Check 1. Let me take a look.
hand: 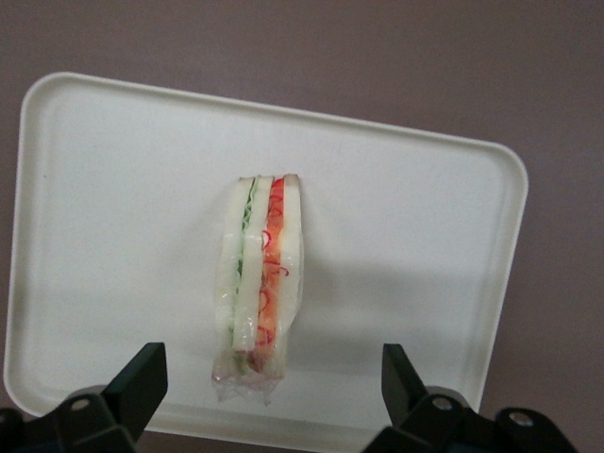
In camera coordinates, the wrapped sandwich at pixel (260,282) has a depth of 8.4 in.
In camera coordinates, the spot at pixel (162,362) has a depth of 5.7 in.
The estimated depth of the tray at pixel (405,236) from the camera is 11.4 in.
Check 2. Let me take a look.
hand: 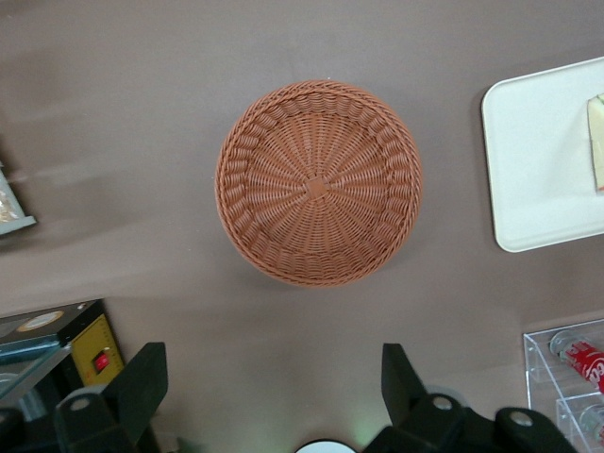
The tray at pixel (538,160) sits 22.1 in from the camera.
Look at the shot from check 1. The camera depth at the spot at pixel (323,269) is 11.4 in.
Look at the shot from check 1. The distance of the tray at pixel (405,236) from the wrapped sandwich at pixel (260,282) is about 5.2 in.
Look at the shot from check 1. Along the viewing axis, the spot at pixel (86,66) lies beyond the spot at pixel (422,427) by 7.0 in.
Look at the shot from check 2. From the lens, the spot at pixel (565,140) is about 21.8 in away.
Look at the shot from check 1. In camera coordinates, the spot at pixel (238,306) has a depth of 8.0 in.
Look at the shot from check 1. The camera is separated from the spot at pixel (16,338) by 11.3 in.
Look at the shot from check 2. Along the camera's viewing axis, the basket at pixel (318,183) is 21.9 in out.
